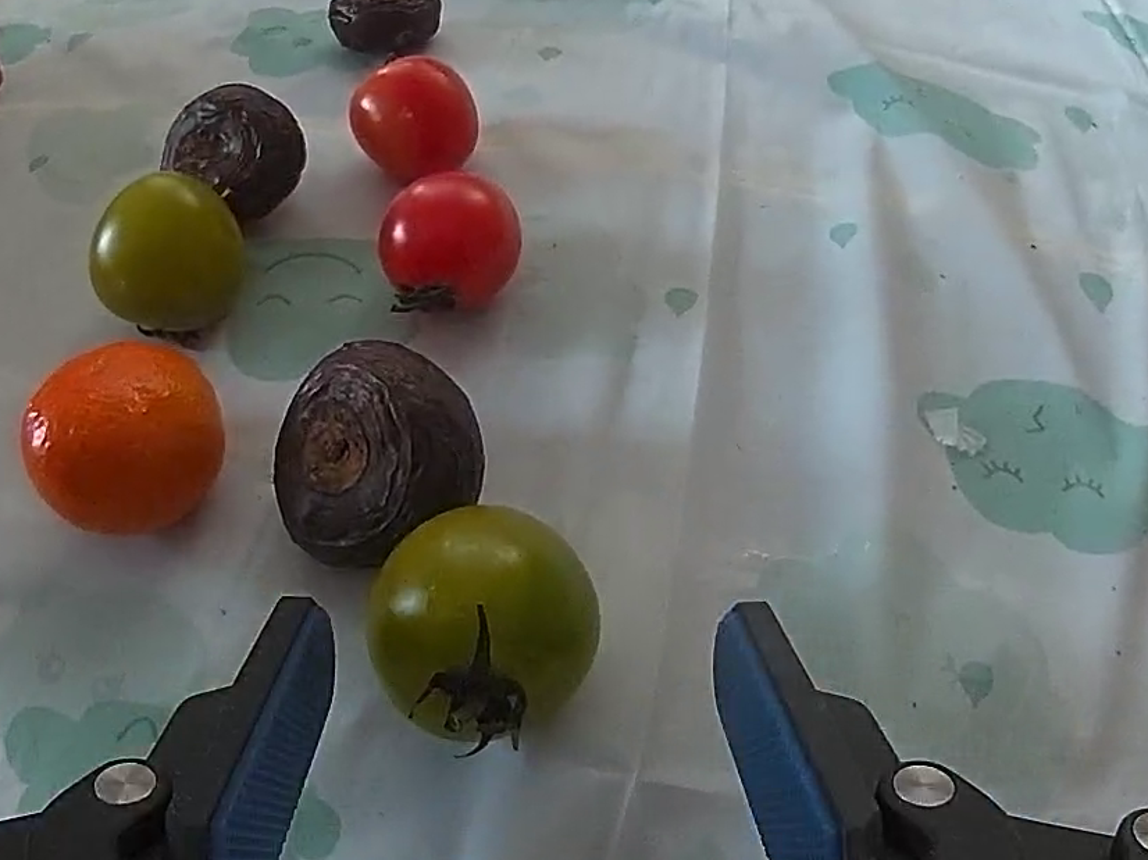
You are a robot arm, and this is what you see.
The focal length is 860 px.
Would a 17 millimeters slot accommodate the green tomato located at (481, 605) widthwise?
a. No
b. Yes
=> a
